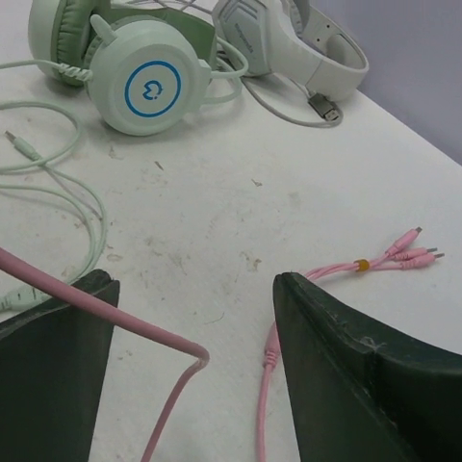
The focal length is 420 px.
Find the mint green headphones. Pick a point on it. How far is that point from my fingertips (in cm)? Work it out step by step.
Where the fingertips would meet: pixel (194, 281), depth ~ 14.9 cm
Mint green headphones: pixel (144, 50), depth ~ 33.0 cm
Ahead = object depth - fingertip depth = 33.0 - 14.9 = 18.1 cm
Right of the fingertips ~ -4.3 cm
Down from the fingertips ~ -16.1 cm
Straight-line distance = sqrt(ahead**2 + right**2 + down**2) = sqrt(18.1**2 + (-4.3)**2 + (-16.1)**2) = 24.6 cm
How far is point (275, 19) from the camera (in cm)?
46.1
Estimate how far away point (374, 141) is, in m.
0.496
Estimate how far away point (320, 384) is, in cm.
9.9
